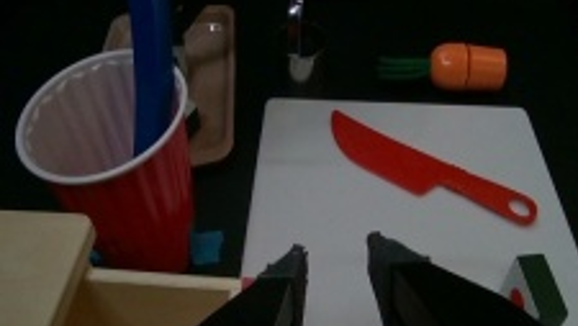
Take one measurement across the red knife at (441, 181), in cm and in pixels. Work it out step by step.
Real size ~ 17.1 cm
Endpoints: (334, 134), (531, 222)
Apparent size = sqrt((531 - 334)**2 + (222 - 134)**2) = 216 px
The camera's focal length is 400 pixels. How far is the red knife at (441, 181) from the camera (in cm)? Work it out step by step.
Depth = focal length * real size / apparent size = 400 * 17.1 / 216 = 31.7 cm
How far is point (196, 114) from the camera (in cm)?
36.3
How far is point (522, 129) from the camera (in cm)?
36.7
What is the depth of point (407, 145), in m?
0.351
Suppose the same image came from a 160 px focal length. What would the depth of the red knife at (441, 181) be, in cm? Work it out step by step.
Depth = focal length * real size / apparent size = 160 * 17.1 / 216 = 12.7 cm
